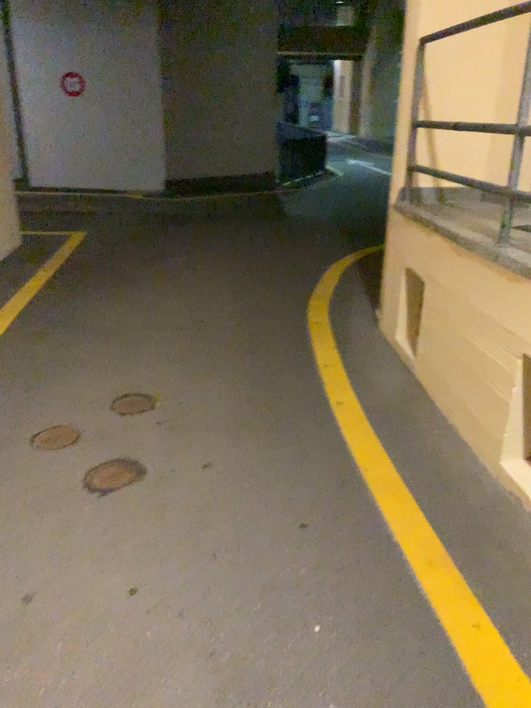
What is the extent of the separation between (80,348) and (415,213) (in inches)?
89.0

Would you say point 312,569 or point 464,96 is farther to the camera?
point 464,96

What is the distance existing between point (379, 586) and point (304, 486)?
1.97ft

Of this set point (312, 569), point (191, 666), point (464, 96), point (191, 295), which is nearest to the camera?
point (191, 666)

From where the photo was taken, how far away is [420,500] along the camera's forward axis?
93.0 inches

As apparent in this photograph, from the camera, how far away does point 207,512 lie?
229 cm

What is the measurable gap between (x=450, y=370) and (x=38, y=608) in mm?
2125

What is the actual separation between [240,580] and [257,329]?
2.40m

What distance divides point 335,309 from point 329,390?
138 cm

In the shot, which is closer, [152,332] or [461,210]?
[461,210]

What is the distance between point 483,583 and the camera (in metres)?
1.94

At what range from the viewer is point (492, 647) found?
1.71m

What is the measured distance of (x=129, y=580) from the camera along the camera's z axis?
1944 millimetres

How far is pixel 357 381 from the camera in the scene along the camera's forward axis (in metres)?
3.40

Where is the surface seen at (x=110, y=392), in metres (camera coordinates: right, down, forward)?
(-0.85, 0.26, 3.24)

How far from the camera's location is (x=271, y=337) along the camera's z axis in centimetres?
403

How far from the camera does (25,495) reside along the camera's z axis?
2373 mm

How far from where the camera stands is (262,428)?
2900mm

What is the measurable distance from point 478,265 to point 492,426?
714 millimetres

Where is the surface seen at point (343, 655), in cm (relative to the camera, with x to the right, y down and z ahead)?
(22, 88, 168)

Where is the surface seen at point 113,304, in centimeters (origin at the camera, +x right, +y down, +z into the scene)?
(-120, -33, 466)

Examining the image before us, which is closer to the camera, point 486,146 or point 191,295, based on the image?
point 486,146

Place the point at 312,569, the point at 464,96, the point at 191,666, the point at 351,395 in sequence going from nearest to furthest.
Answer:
the point at 191,666 → the point at 312,569 → the point at 351,395 → the point at 464,96
